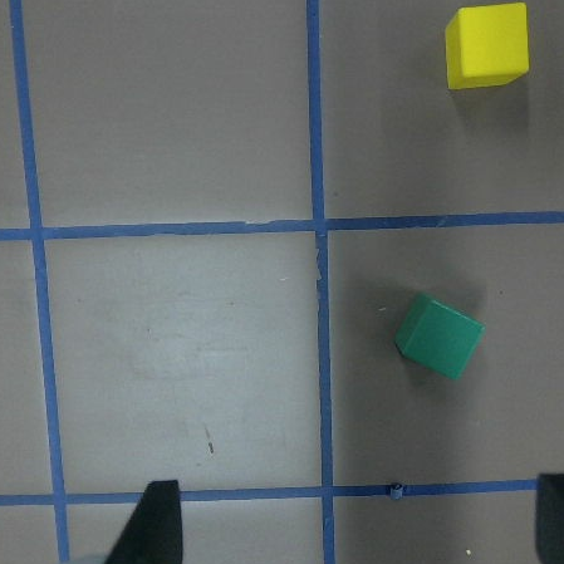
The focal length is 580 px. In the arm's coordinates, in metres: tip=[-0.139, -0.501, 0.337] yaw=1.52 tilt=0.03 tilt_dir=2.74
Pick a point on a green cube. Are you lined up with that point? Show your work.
Green cube: pixel (439, 337)
Spot straight below the gripper: (321, 315)
Error right in the picture ~ 0.090 m
Error up in the picture ~ -0.012 m
Picture right, in the arm's axes = (cos(yaw), sin(yaw)) = (cos(1.52), sin(1.52)) = (0.051, 0.999)
Picture up, in the arm's axes = (-sin(yaw), cos(yaw)) = (-0.999, 0.051)
Move = error right * picture right + error up * picture up = 0.090 * (0.051, 0.999) + (-0.012) * (-0.999, 0.051) = (0.017, 0.089) m
Target = tip + move = (-0.139, -0.501) + (0.017, 0.089) = (-0.122, -0.412) m
Distance to move = sqrt(0.017**2 + 0.089**2) = 0.091 m
Lined up (within 0.02 m)? 0.091 >= 0.02, so no
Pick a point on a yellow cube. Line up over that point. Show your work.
Yellow cube: pixel (486, 44)
Spot straight below the gripper: (321, 315)
Error right in the picture ~ 0.123 m
Error up in the picture ~ 0.205 m
Picture right, in the arm's axes = (cos(yaw), sin(yaw)) = (cos(1.52), sin(1.52)) = (0.051, 0.999)
Picture up, in the arm's axes = (-sin(yaw), cos(yaw)) = (-0.999, 0.051)
Move = error right * picture right + error up * picture up = 0.123 * (0.051, 0.999) + 0.205 * (-0.999, 0.051) = (-0.199, 0.133) m
Target = tip + move = (-0.139, -0.501) + (-0.199, 0.133) = (-0.338, -0.368) m
Distance to move = sqrt((-0.199)**2 + 0.133**2) = 0.239 m
Lined up to begin with (within 0.02 m)? 0.239 >= 0.02, so no
